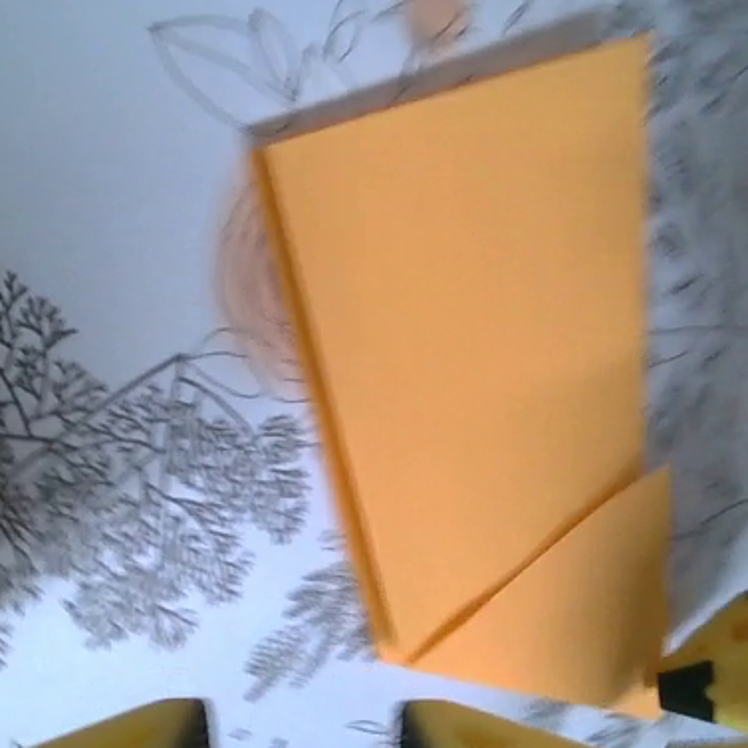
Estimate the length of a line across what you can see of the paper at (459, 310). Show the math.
Physical size ≈ 13.1 cm
Opposite edges: (448, 63), (477, 681)
Size in pixels = √((477 − 448)² + (681 − 63)²) = 619 px
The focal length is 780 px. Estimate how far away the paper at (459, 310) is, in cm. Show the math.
Distance from the camera = focal length × physical size ÷ size in pixels = 780 × 13.1 ÷ 619 = 16.5 cm
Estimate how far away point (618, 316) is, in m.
0.189
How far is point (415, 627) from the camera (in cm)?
16.3
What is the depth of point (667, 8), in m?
0.178
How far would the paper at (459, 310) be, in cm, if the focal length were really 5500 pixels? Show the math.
Distance from the camera = focal length × physical size ÷ size in pixels = 5500 × 13.1 ÷ 619 = 116.4 cm
